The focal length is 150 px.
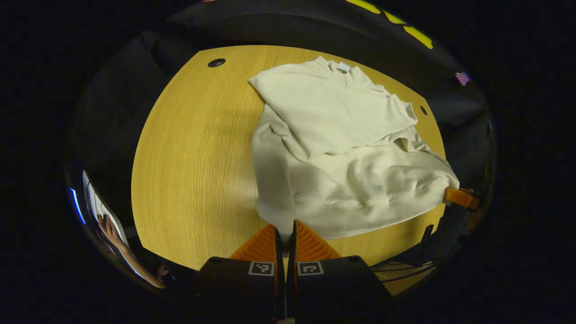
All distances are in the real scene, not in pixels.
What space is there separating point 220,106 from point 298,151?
170mm

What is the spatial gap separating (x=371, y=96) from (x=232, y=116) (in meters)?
0.28

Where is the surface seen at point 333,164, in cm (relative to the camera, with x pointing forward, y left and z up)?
(20.9, -6.9, 0.5)

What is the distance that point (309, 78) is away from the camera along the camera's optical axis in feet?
0.70

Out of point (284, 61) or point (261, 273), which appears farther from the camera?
point (284, 61)

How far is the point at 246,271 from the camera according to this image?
55 mm

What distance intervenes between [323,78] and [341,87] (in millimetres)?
40

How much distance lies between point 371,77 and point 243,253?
1.625ft

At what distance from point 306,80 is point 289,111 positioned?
91 millimetres

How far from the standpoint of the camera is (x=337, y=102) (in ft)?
0.70

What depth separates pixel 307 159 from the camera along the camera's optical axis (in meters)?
0.20

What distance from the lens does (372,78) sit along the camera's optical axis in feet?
0.93

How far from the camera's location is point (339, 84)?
22.3 cm

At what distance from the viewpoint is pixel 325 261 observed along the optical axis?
6.6 centimetres

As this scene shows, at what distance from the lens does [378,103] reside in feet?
0.75

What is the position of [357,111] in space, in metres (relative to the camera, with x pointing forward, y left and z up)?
(0.218, -0.124, 0.112)

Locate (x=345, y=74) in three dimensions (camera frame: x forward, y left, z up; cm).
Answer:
(22.7, -12.2, 22.2)

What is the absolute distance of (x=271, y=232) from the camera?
11.1 centimetres

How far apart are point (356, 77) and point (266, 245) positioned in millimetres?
362

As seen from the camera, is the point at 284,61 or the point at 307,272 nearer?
the point at 307,272
